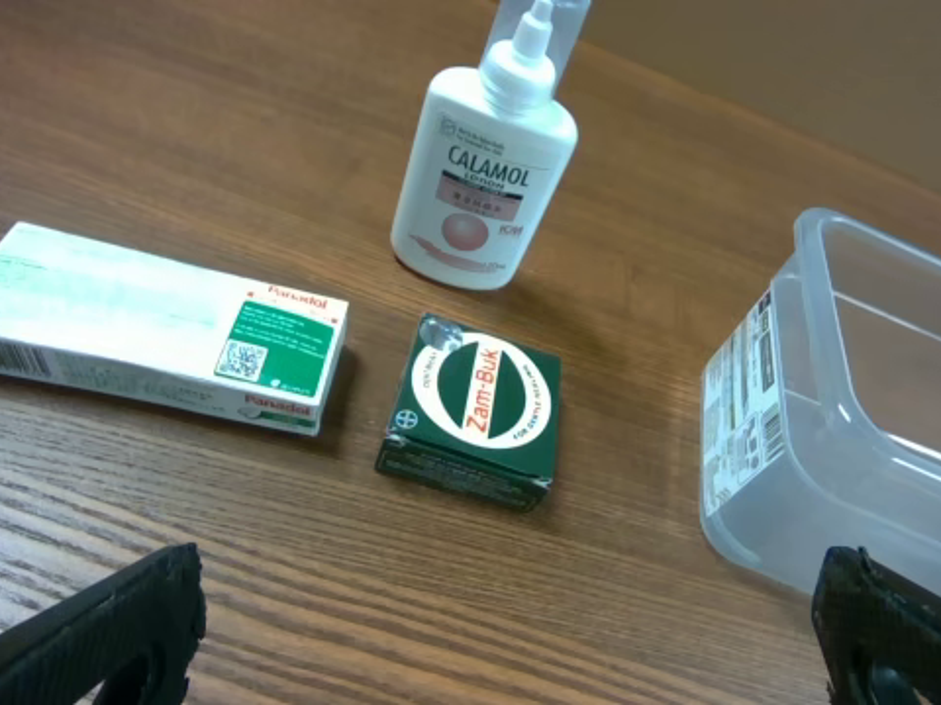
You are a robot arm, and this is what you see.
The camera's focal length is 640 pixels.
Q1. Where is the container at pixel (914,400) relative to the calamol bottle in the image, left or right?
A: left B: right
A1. B

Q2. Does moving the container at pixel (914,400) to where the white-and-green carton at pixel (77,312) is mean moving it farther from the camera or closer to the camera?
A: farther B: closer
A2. B

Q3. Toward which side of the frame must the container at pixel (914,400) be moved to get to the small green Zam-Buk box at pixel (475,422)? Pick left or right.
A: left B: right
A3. A

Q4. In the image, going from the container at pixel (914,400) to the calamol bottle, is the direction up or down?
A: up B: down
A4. A

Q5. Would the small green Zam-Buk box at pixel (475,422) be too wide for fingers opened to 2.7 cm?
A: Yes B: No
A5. A

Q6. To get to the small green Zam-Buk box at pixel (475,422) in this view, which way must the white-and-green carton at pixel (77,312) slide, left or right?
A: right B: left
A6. A

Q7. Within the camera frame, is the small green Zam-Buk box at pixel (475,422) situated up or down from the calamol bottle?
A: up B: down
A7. B

